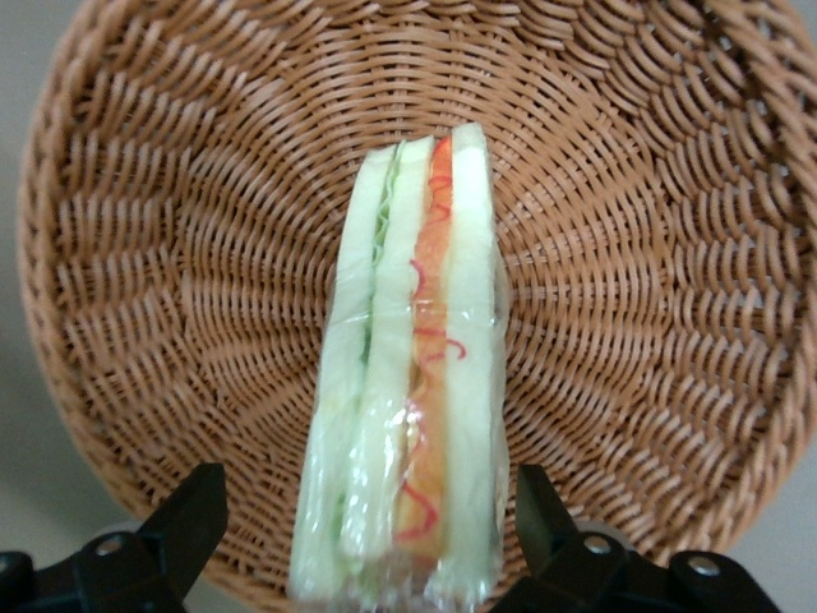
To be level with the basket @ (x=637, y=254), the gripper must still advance 4.5 cm.
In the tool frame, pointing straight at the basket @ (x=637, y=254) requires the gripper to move up.
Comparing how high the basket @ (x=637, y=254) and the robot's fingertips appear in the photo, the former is higher.
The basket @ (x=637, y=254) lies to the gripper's right.
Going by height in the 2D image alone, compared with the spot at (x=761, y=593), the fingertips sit higher.
